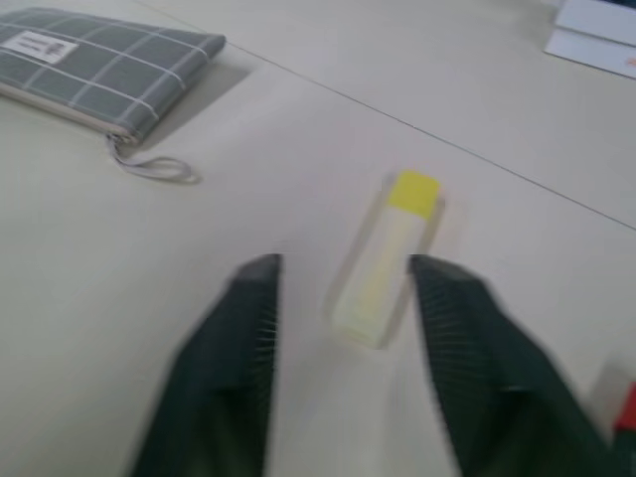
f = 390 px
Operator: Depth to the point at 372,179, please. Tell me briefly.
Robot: It's about 23.7 centimetres away.
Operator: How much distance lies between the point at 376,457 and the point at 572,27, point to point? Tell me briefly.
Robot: About 43.8 centimetres.
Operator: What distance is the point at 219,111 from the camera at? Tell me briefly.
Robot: It's 27.9 centimetres away.
